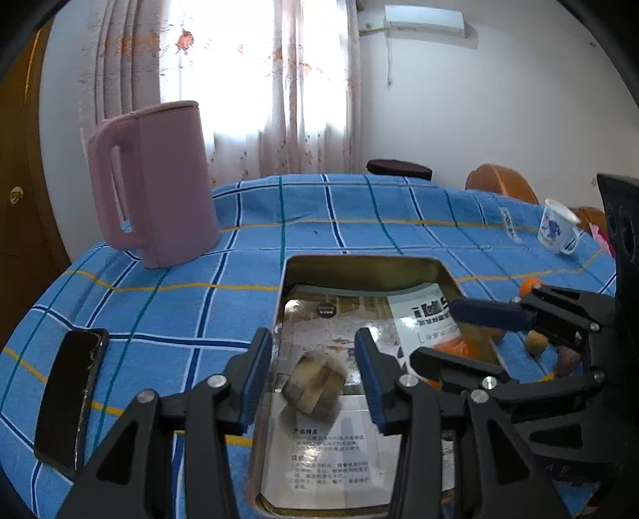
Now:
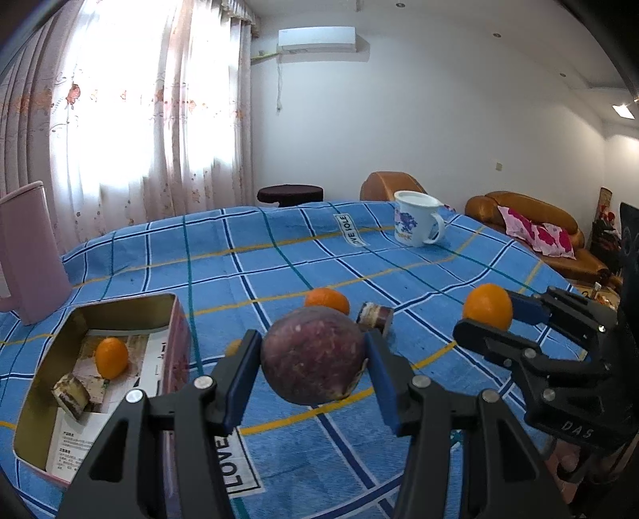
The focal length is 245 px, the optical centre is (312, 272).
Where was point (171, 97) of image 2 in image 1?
[288, 57]
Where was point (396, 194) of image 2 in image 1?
[546, 201]
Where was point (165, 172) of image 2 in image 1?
[283, 129]
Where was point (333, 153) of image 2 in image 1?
[443, 136]
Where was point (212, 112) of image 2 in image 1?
[325, 78]
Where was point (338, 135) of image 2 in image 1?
[448, 118]
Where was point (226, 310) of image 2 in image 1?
hidden
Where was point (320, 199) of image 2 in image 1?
[429, 180]
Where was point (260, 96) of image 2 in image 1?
[370, 68]
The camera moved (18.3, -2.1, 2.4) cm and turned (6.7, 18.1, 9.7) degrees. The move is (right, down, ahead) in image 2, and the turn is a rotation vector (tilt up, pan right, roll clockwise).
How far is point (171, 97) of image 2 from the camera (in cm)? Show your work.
In image 1: (288, 57)
Lens distortion: too large to triangulate
Depth by eye ~ 101.1 cm
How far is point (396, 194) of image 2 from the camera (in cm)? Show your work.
In image 1: (546, 201)
Lens distortion: too large to triangulate
Depth by eye ~ 46.3 cm
